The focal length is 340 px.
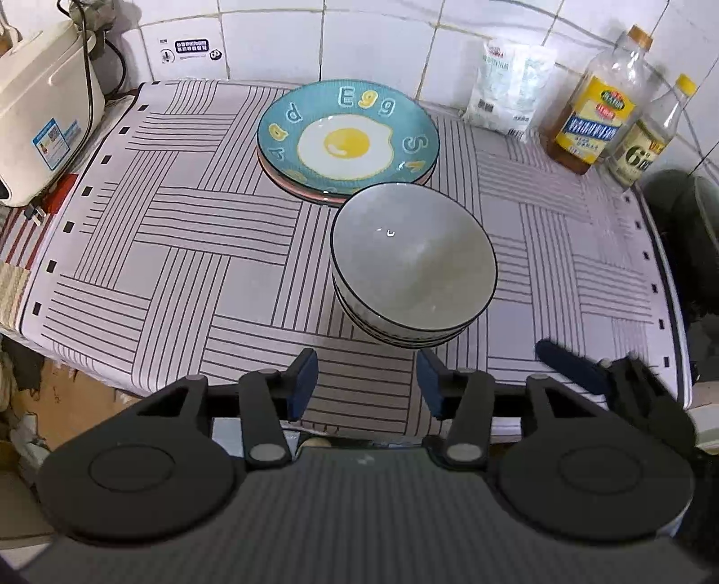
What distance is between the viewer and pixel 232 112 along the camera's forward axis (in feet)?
1.317

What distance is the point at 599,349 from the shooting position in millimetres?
323

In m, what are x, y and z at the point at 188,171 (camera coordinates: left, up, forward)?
(0.213, 0.133, 0.352)

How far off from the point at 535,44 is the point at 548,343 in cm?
40.9

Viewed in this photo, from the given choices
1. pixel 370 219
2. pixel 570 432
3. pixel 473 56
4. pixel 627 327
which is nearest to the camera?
pixel 570 432

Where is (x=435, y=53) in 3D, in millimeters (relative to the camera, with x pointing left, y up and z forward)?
(-97, 318, 386)

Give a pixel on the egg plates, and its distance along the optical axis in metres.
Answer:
(348, 134), 0.383 metres

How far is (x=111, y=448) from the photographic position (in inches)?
2.00

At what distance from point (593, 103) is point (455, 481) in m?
0.499

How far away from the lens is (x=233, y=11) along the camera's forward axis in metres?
0.325

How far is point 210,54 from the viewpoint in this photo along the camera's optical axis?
38.8 cm

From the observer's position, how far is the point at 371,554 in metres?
0.037

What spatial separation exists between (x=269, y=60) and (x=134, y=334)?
0.412 meters

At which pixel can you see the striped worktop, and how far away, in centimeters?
[179,250], 31.0 centimeters

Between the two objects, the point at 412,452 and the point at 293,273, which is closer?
the point at 412,452

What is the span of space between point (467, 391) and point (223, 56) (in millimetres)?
540

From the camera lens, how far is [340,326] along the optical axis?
29.9cm

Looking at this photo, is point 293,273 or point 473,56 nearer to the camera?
point 293,273

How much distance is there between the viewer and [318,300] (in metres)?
0.306
